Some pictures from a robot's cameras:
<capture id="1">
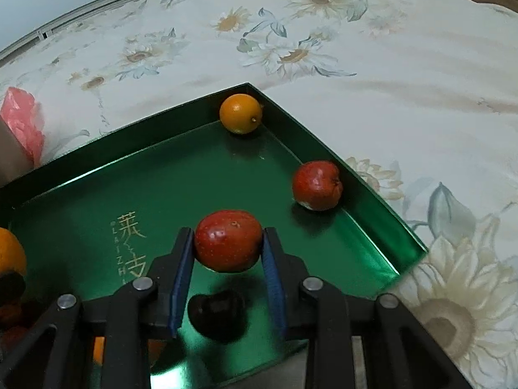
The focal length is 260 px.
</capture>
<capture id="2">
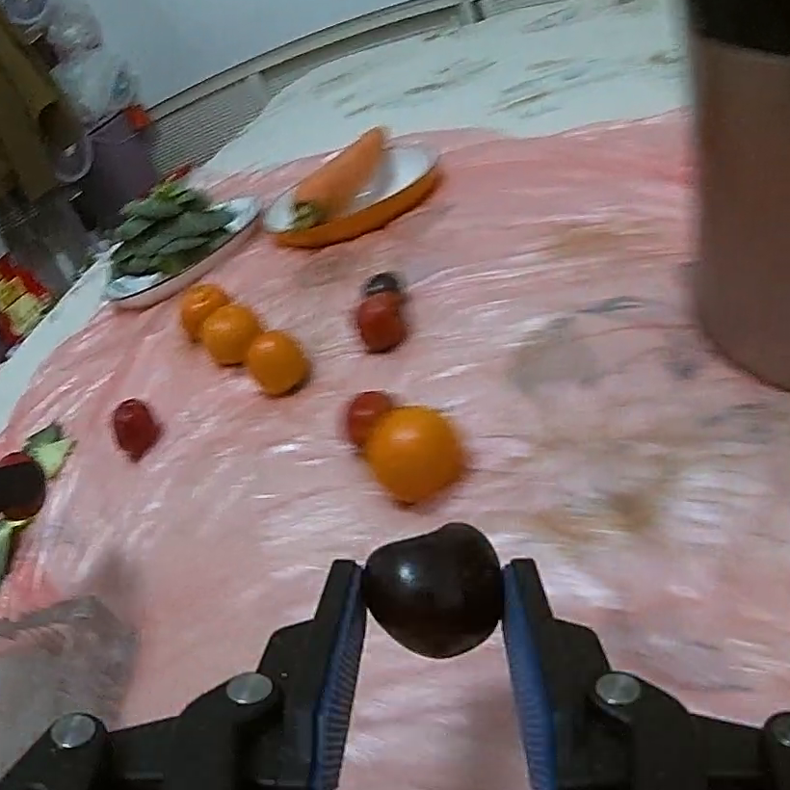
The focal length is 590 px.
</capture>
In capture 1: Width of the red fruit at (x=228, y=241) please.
30 mm wide.
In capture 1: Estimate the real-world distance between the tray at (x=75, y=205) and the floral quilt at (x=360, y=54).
About 390 mm apart.
